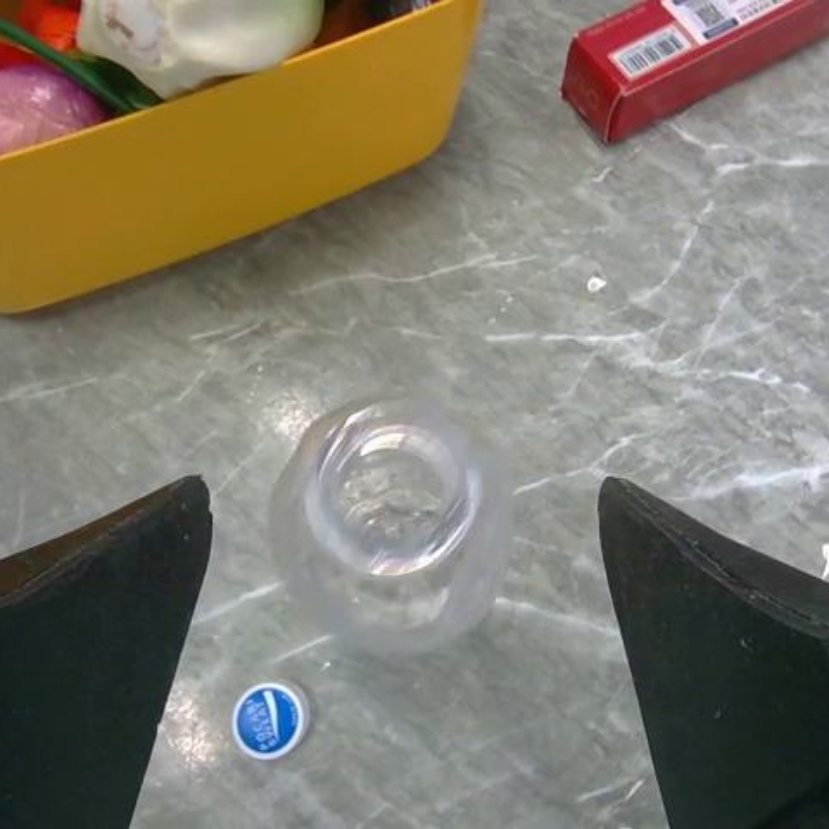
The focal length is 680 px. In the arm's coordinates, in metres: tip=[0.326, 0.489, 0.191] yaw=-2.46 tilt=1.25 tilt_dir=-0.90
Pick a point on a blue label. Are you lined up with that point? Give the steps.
Blue label: at (268, 715)
Going straight down, the gripper lands at: (402, 587)
Gap right in the image ≈ -0.053 m
Gap up in the image ≈ -0.053 m
Image right, in the arm's axes = (cos(yaw), sin(yaw)) = (cos(-2.46), sin(-2.46)) = (-0.777, -0.630)
Image up, in the arm's axes = (-sin(yaw), cos(yaw)) = (0.630, -0.777)
Move = gap right × image right + gap up × image up = -0.053 × (-0.777, -0.630) + (-0.053) × (0.630, -0.777) = (0.008, 0.075) m
New position = tip + move = (0.326, 0.489) + (0.008, 0.075) = (0.334, 0.564) m
Length of the move = √(0.008² + 0.075²) = 0.075 m
Lined up (within 0.02 m)? 0.075 ≥ 0.02, so no
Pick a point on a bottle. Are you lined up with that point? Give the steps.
Bottle: at (391, 501)
Going straight down, the gripper lands at: (402, 587)
Gap right in the image ≈ -0.006 m
Gap up in the image ≈ 0.040 m
Image right, in the arm's axes = (cos(yaw), sin(yaw)) = (cos(-2.46), sin(-2.46)) = (-0.777, -0.630)
Image up, in the arm's axes = (-sin(yaw), cos(yaw)) = (0.630, -0.777)
Move = gap right × image right + gap up × image up = -0.006 × (-0.777, -0.630) + 0.040 × (0.630, -0.777) = (0.030, -0.027) m
New position = tip + move = (0.326, 0.489) + (0.030, -0.027) = (0.356, 0.462) m
Length of the move = √(0.030² + (-0.027)²) = 0.040 m
Lined up (within 0.02 m)? 0.040 ≥ 0.02, so no
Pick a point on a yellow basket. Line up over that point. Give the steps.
Yellow basket: at (50, 223)
Going straight down, the gripper lands at: (402, 587)
Gap right in the image ≈ -0.145 m
Gap up in the image ≈ 0.131 m
Image right, in the arm's axes = (cos(yaw), sin(yaw)) = (cos(-2.46), sin(-2.46)) = (-0.777, -0.630)
Image up, in the arm's axes = (-sin(yaw), cos(yaw)) = (0.630, -0.777)
Move = gap right × image right + gap up × image up = -0.145 × (-0.777, -0.630) + 0.131 × (0.630, -0.777) = (0.195, -0.010) m
New position = tip + move = (0.326, 0.489) + (0.195, -0.010) = (0.521, 0.479) m
Length of the move = √(0.195² + (-0.010)²) = 0.195 m
Lined up before moving (within 0.02 m)? 0.195 ≥ 0.02, so no
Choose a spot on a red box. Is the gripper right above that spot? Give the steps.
Red box: at (660, 56)
Going straight down, the gripper lands at: (402, 587)
Gap right in the image ≈ 0.134 m
Gap up in the image ≈ 0.276 m
Image right, in the arm's axes = (cos(yaw), sin(yaw)) = (cos(-2.46), sin(-2.46)) = (-0.777, -0.630)
Image up, in the arm's axes = (-sin(yaw), cos(yaw)) = (0.630, -0.777)
Move = gap right × image right + gap up × image up = 0.134 × (-0.777, -0.630) + 0.276 × (0.630, -0.777) = (0.070, -0.299) m
New position = tip + move = (0.326, 0.489) + (0.070, -0.299) = (0.396, 0.190) m
Length of the move = √(0.070² + (-0.299)²) = 0.307 m
Lined up (within 0.02 m)? 0.307 ≥ 0.02, so no
